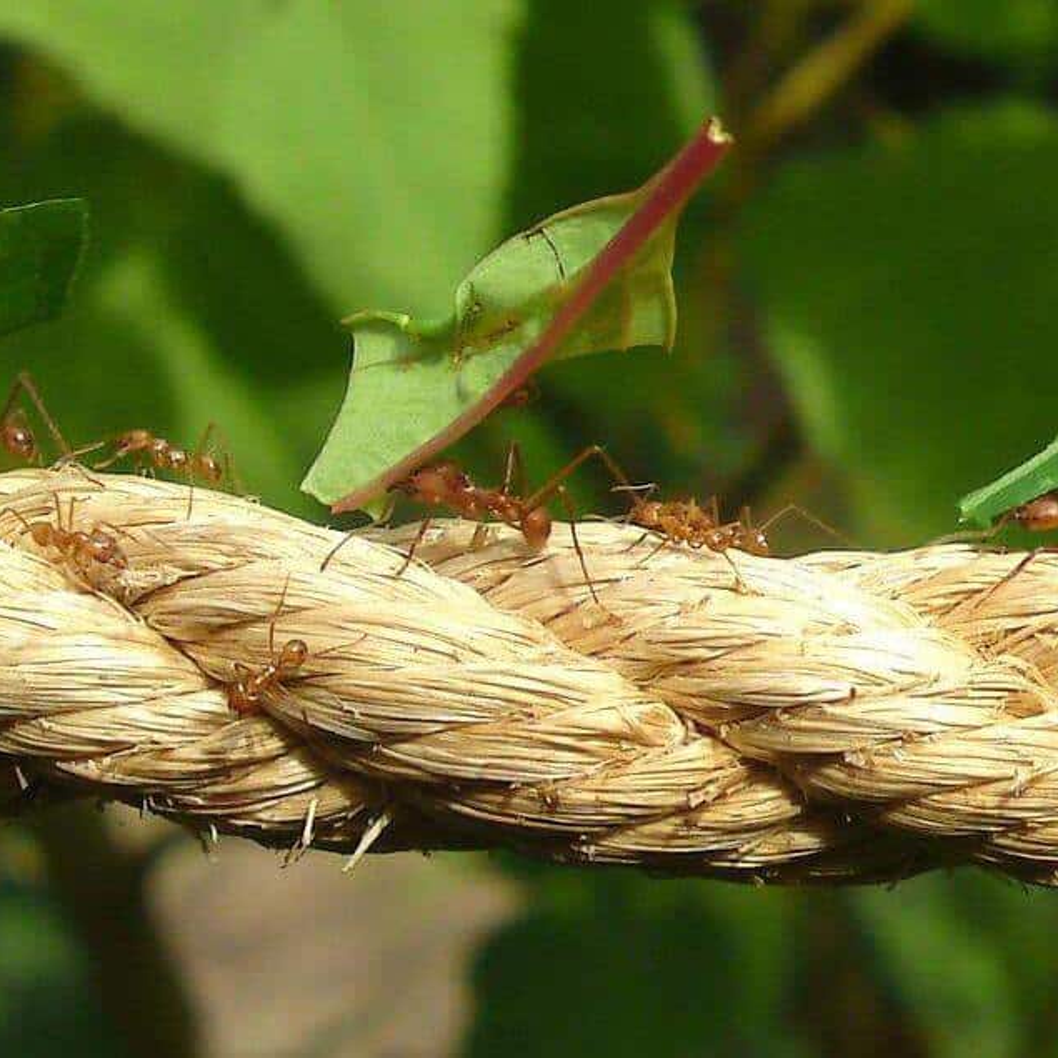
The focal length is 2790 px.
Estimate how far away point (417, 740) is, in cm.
16.2
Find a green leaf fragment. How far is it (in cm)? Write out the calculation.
Pixel: (490, 337)
Edge pixels: (309, 469), (670, 225)
Size in the image = √((670 − 309)² + (469 − 225)²) = 436 px
Physical size ≈ 2.4 cm
Distance from the camera = focal length × physical size ÷ size in the image = 2790 × 2.4 ÷ 436 = 15.4 cm
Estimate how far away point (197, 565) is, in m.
0.165
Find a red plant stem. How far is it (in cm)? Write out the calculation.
Pixel: (577, 305)
Edge pixels: (344, 512), (728, 135)
Size in the image = √((728 − 344)² + (512 − 135)²) = 538 px
Physical size ≈ 2.8 cm
Distance from the camera = focal length × physical size ÷ size in the image = 2790 × 2.8 ÷ 538 = 14.5 cm
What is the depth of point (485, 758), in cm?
16.2
